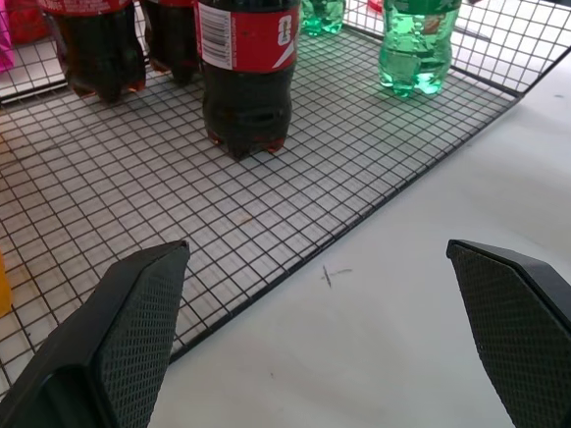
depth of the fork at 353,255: not in frame
farther item, the spot at pixel 398,149 vs the spot at pixel 212,103: the spot at pixel 398,149
straight-line distance the cola bottle at 246,61 to the spot at pixel 69,66: 149 millimeters
